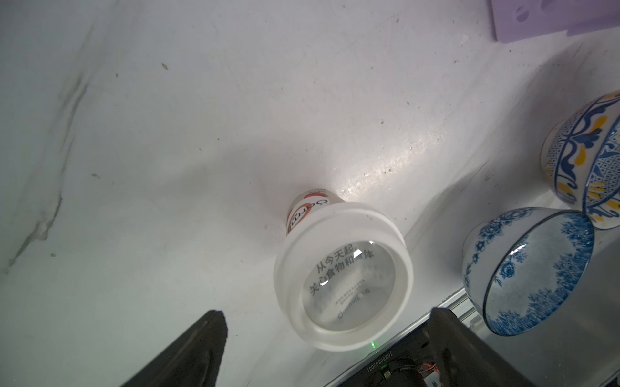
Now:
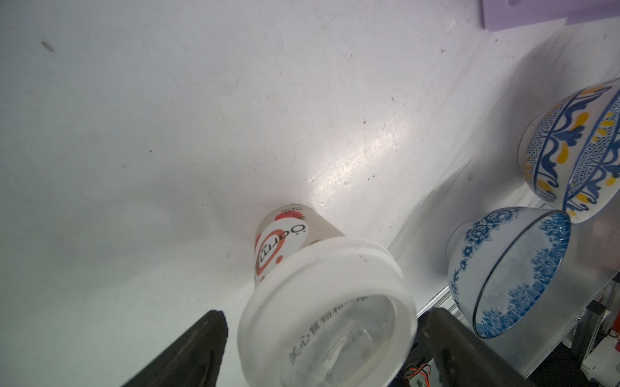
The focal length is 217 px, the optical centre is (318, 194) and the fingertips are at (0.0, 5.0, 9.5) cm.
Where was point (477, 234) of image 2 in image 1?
[490, 230]
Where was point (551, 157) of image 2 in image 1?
[570, 159]
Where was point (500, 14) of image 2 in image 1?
[511, 28]
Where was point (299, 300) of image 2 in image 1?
[316, 238]
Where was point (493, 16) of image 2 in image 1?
[505, 29]
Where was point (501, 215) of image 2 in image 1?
[516, 213]
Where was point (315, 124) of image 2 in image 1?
[340, 123]
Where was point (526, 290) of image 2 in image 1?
[548, 295]
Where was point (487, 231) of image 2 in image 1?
[499, 227]
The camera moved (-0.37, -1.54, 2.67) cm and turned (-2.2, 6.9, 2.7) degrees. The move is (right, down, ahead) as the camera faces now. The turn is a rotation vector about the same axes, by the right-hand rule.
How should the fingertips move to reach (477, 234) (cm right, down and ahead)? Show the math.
Same point in image 1: (490, 230)
Lens distortion: small
Without the rotation = (490, 230) rotated by (2.2, -6.9, -2.7) degrees = (451, 212)
Shift in x = 451 - 477 = -26 px
Pixels from centre = 451 - 318 = 133 px
Depth = (focal length * move right - pixels from centre * move ahead) / shift = (217 * (-0.37) - 133 * 2.67) / (-26) = (-80.29 - 355.11) / (-26) = -435.4 / (-26) = 16.7 cm
Right of the camera: about 12.1 cm
Down from the camera: about 2.9 cm
From the fingertips = (right, down, depth) - fingertips = (12.1, 2.9, 16.7) - (0.0, 5.0, 9.5) = (12.1, -2.1, 7.2) cm
Would closing now pinch that exact spot? no
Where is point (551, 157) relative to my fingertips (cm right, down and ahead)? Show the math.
Same point in image 1: (570, 159)
Lens distortion: small
Without the rotation = (570, 159) rotated by (2.2, -6.9, -2.7) degrees = (516, 145)
Shift in x = 516 - 551 = -35 px
Pixels from centre = 516 - 318 = 198 px
Depth = (focal length * move right - pixels from centre * move ahead) / shift = (217 * (-0.37) - 198 * 2.67) / (-35) = (-80.29 - 528.66) / (-35) = -608.95 / (-35) = 17.4 cm
Right of the camera: about 18.7 cm
Down from the camera: about -2.8 cm
From the fingertips = (right, down, depth) - fingertips = (18.7, -2.8, 17.4) - (0.0, 5.0, 9.5) = (18.7, -7.8, 7.9) cm
Would closing now pinch that exact spot? no
